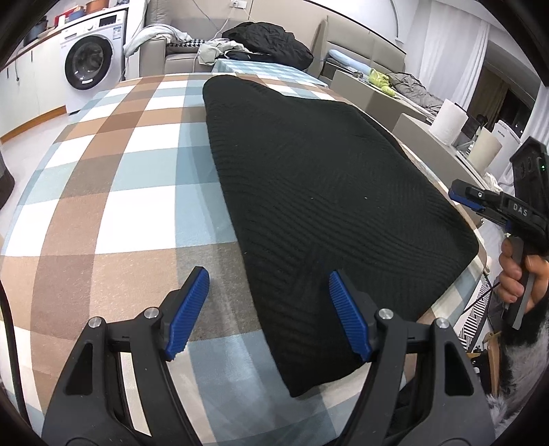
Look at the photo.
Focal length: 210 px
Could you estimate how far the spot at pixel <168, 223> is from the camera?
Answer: 0.155 m
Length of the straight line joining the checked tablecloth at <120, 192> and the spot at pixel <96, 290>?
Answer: 0.097 m
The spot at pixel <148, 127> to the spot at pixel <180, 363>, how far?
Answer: 0.286 m
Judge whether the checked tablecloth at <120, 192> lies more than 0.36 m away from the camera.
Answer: no
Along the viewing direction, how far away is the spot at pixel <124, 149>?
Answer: 0.204 m
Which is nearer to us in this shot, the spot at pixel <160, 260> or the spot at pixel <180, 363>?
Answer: the spot at pixel <180, 363>
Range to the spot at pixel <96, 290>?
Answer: 0.103 m
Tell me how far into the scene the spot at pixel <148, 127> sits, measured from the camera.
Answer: 0.245 m
